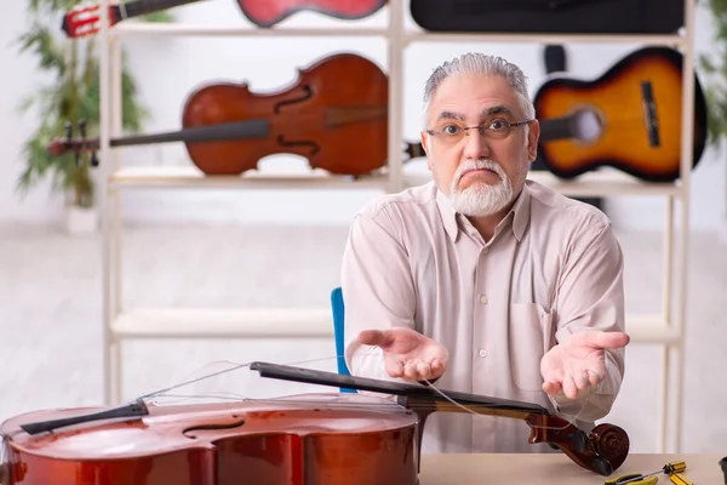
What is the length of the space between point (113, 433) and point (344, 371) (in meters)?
0.77

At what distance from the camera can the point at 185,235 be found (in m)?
7.39

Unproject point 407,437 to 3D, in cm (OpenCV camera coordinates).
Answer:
(5, 23, 137)

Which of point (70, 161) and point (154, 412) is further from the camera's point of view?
point (70, 161)

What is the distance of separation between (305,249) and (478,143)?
5.15 m

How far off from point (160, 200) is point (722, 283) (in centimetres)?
382

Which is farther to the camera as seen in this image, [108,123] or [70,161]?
[70,161]

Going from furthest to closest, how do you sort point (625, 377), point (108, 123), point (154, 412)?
point (625, 377)
point (108, 123)
point (154, 412)

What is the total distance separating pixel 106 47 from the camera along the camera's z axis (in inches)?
116

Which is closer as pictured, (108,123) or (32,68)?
(108,123)

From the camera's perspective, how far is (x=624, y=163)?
308cm

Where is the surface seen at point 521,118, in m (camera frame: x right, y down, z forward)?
(0.26, -0.21, 1.89)

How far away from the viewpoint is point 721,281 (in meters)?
6.09

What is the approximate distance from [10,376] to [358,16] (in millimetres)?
2063

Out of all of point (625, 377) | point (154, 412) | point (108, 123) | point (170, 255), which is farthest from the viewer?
point (170, 255)

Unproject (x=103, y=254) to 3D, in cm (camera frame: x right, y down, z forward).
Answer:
(-70, 3, 306)

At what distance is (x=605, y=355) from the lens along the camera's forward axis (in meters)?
1.71

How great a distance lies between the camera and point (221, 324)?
10.2 feet

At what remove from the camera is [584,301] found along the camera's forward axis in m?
1.91

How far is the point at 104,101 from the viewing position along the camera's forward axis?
2.98 m

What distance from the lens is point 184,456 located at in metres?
1.28

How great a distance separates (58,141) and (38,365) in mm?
1643

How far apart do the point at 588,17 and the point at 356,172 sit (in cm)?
74
